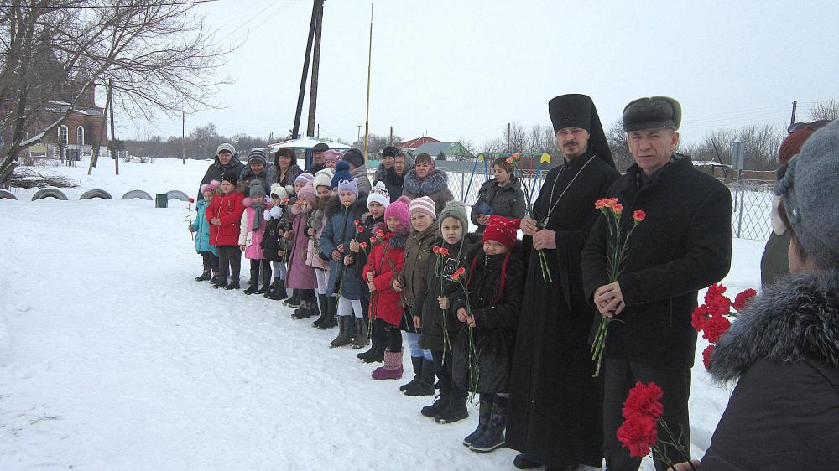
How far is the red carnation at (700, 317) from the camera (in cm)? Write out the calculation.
Endpoints: (707, 305), (693, 327)
Actual size ≈ 8.5 cm
Size in pixels = √((707 - 693)² + (327 - 305)²) = 26 px
Focal length ≈ 570 px
Depth = focal length · actual size / size in pixels = 570 · 8.5 / 26 = 186.3 cm
